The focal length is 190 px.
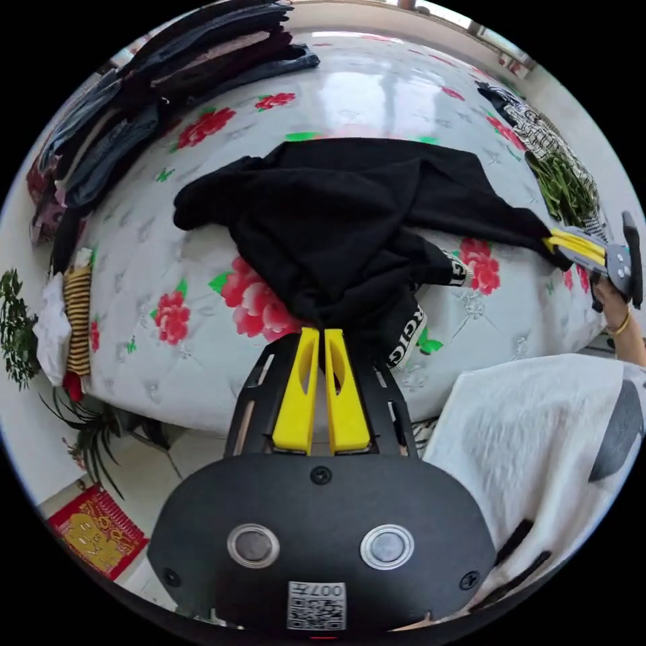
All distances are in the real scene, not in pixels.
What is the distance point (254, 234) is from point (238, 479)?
0.724 feet

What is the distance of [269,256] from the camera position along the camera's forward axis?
0.637 feet

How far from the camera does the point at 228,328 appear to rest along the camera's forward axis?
21.5cm

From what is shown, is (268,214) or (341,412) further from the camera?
(268,214)

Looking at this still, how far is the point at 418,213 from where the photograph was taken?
187mm

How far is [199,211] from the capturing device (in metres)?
0.185

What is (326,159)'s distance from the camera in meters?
0.196

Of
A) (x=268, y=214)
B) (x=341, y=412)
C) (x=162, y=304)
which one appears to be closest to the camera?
(x=341, y=412)

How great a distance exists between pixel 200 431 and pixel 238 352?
158 millimetres

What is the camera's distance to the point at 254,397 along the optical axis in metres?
0.075

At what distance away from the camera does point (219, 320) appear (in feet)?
0.708

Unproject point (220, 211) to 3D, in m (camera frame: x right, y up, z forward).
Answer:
(-0.130, 0.145, 0.188)

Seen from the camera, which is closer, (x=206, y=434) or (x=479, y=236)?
(x=479, y=236)

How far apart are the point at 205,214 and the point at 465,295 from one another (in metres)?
0.347

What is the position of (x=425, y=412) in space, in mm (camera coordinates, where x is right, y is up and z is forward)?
(126, -105, 205)

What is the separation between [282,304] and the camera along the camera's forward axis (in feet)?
0.692

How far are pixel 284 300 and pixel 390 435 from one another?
169 mm
